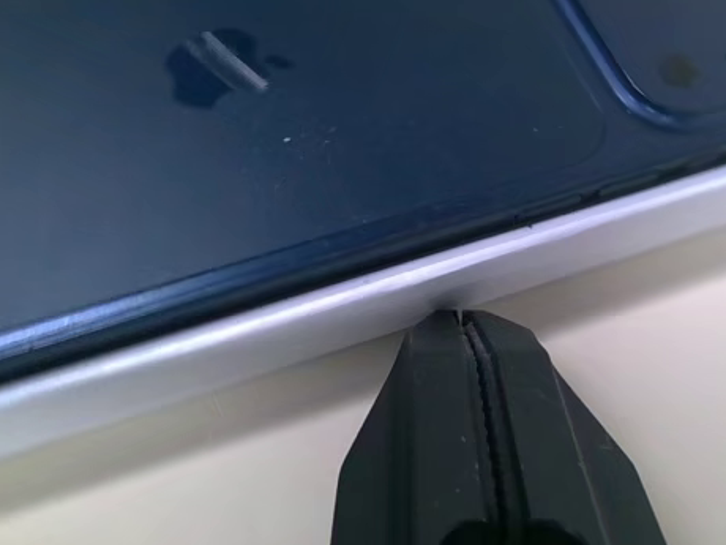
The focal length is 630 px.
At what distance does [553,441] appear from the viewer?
62 mm

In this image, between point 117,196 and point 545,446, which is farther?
point 117,196

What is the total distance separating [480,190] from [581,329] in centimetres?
3.1

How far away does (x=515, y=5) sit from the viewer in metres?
0.107

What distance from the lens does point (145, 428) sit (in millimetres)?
97

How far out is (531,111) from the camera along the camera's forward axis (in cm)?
9.6

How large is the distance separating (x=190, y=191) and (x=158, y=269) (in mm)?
13

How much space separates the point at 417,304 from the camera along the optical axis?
0.304 feet

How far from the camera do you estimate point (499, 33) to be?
104mm

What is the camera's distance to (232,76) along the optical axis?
0.101 metres

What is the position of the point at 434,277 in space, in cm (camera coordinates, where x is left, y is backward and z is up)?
(-1.0, -8.8, -0.1)

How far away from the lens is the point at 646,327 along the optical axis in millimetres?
104

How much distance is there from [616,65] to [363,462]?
7.6 cm

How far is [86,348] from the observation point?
0.273 feet

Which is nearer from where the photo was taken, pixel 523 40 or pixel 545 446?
pixel 545 446

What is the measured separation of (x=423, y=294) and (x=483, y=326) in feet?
0.049

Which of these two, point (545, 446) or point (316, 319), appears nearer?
point (545, 446)

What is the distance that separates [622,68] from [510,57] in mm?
18

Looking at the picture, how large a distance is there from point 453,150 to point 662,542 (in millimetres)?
59

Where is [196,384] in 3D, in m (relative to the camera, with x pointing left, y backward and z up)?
(0.025, -0.094, -0.017)

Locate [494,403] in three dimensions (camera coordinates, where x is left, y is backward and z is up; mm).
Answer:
(-15, -67, -14)
